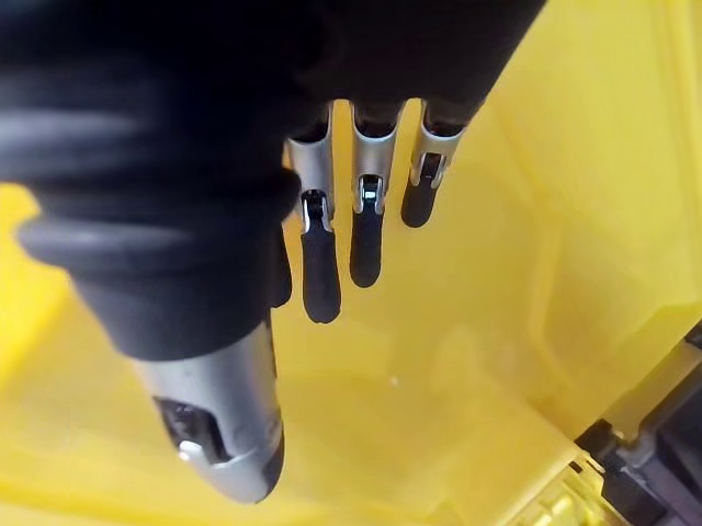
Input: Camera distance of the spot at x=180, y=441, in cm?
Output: Close to 6.2 centimeters.
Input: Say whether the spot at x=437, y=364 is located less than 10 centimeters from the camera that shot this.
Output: Nope
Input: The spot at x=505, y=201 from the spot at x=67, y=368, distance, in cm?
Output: Just about 21.1 centimeters.
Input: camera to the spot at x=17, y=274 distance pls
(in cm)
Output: Somewhere near 11.4 centimeters.
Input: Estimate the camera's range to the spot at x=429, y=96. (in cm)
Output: The camera is 6.2 centimeters from the spot at x=429, y=96.
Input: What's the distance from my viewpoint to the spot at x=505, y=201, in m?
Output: I'd estimate 0.171 meters.
